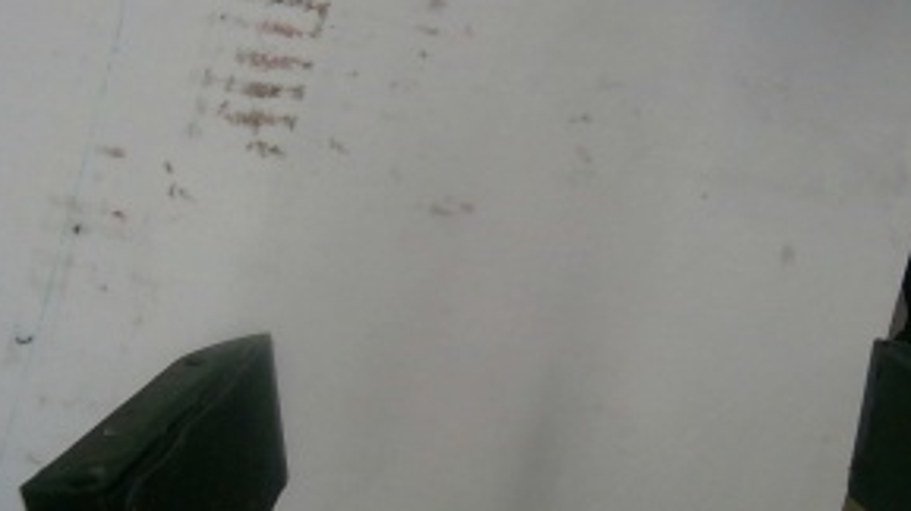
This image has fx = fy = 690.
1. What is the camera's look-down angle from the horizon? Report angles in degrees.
about 80 degrees
